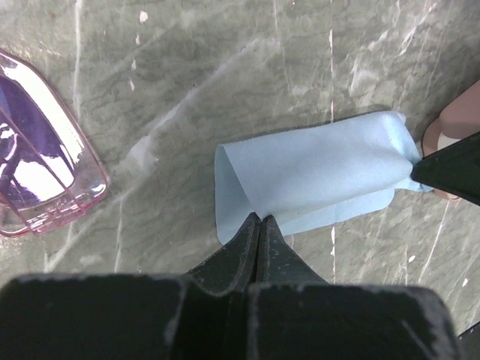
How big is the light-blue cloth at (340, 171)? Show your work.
Real size ≈ 12.6 cm
Edges: (215, 198), (418, 155)
Size in the image = √((418 − 215)² + (198 − 155)²) = 208 px
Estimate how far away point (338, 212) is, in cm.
21.8
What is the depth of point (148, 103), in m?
0.148
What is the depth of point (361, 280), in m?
0.255
